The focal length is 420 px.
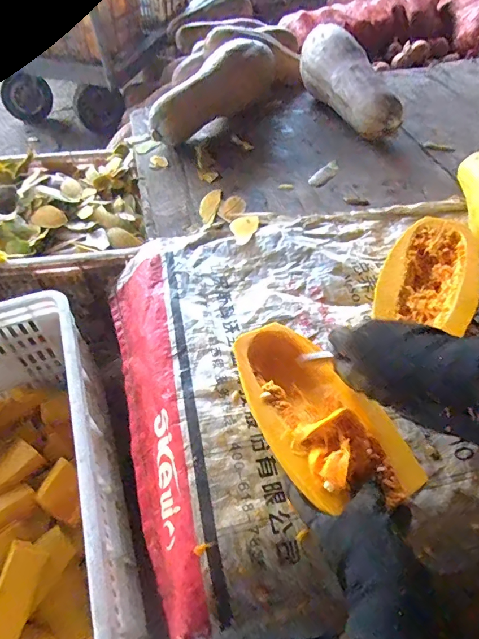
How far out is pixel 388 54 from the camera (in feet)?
5.816

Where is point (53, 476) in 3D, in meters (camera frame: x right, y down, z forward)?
(-0.283, 0.239, 0.639)

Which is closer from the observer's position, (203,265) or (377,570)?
(377,570)

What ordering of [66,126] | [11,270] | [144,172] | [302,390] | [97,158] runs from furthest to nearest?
1. [66,126]
2. [97,158]
3. [144,172]
4. [11,270]
5. [302,390]

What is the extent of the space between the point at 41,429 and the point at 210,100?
2.336 feet

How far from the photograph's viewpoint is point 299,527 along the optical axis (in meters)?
0.404

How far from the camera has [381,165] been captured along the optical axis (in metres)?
0.784

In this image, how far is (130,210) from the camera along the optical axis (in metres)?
0.834

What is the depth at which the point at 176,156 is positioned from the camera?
33.18 inches

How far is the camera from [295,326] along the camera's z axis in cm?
54.6

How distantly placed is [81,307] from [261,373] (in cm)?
44.6

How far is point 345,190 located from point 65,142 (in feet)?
4.250

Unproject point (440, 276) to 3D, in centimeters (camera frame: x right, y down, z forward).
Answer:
(25.9, -5.5, 54.1)

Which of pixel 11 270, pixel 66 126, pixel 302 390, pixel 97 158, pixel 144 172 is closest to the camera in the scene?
pixel 302 390

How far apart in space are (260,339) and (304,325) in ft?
0.348

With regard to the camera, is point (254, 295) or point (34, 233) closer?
point (254, 295)

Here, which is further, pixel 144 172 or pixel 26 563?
pixel 144 172

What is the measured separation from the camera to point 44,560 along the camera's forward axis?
0.580m

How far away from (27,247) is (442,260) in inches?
26.55

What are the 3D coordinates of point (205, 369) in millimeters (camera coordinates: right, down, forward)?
(-40, 60, 506)

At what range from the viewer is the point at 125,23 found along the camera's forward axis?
161.5 cm

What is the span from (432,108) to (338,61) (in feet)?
0.823

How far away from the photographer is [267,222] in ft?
2.274
